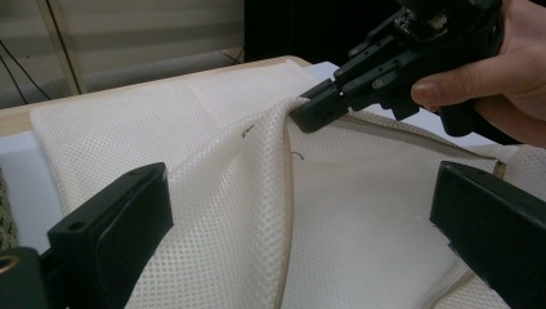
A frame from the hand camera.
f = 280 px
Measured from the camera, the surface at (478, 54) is 16.1 centimeters away.
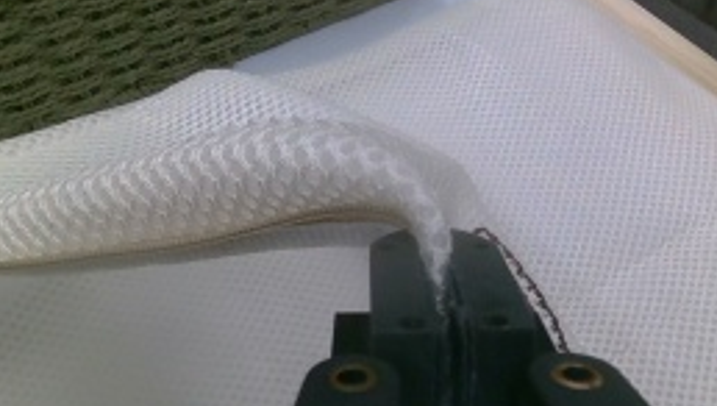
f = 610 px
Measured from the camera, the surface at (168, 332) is 22.5 centimeters away.
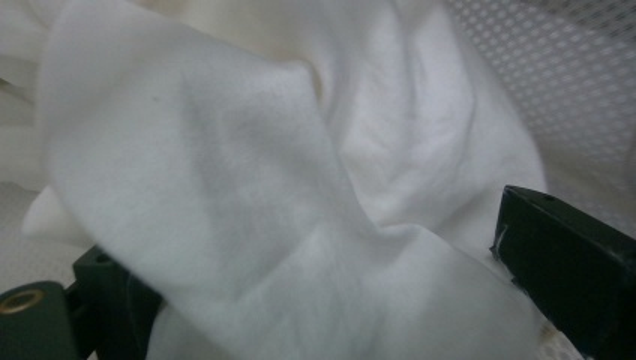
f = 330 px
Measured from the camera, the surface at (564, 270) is 7.6 centimeters away.
